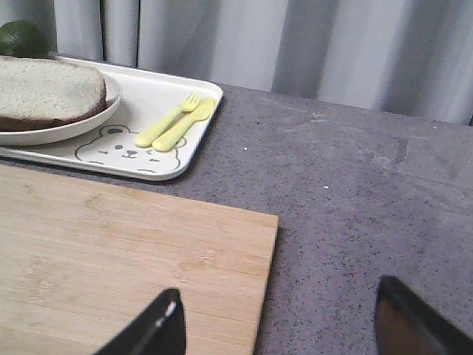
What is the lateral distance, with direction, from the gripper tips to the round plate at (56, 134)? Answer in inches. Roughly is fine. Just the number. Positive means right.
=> -9
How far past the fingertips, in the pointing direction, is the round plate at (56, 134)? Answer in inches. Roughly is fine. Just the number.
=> 15
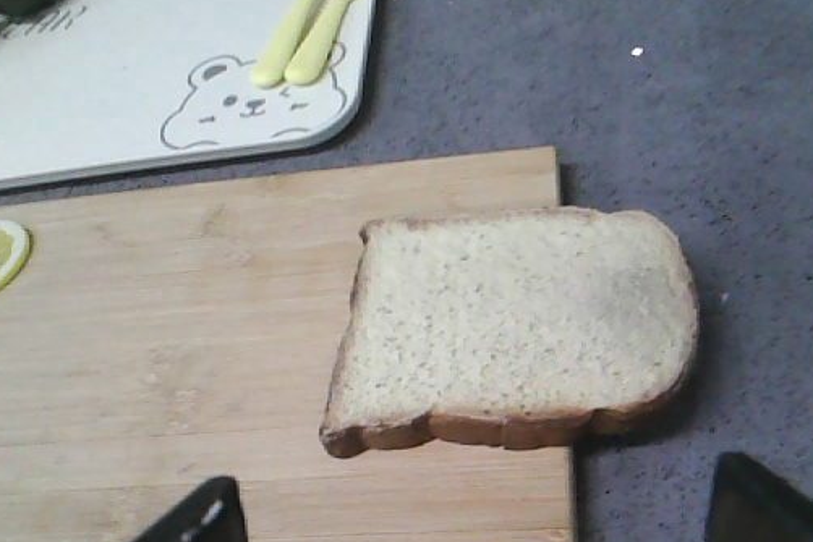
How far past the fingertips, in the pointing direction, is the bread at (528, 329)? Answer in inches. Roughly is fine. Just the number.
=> 7
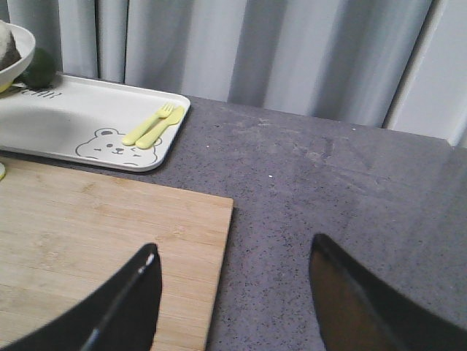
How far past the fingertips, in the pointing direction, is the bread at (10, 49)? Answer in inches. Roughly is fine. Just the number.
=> 13
